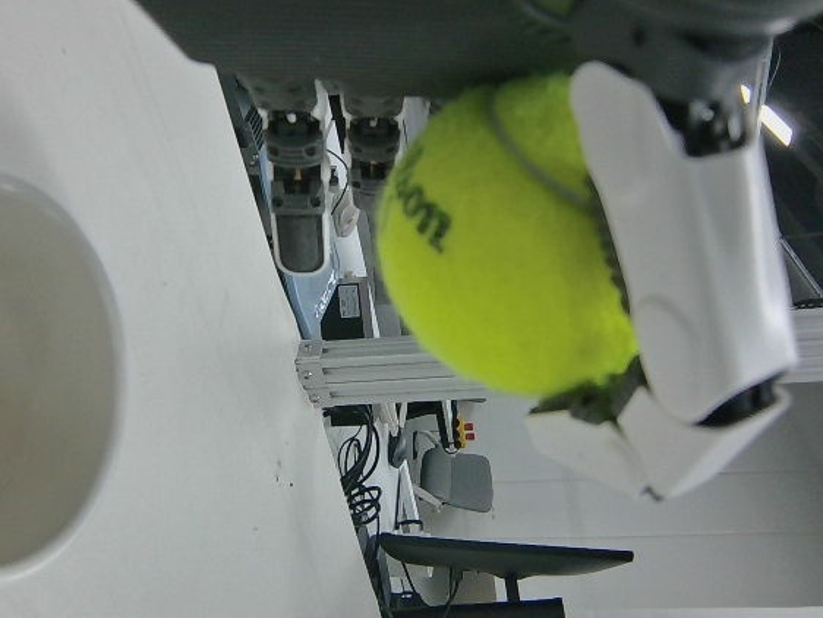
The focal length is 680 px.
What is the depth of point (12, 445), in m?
0.20
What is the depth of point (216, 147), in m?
0.52
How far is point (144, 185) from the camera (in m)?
0.40
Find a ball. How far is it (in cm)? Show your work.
Position in the image: (497, 273)
Endpoints: (454, 101), (531, 395)
Span in the image = √((531 - 454)² + (395 - 101)²) = 304 px
Physical span ≈ 5.0 cm
Depth = focal length × physical span / span in the image = 680 × 5.0 / 304 = 11.2 cm
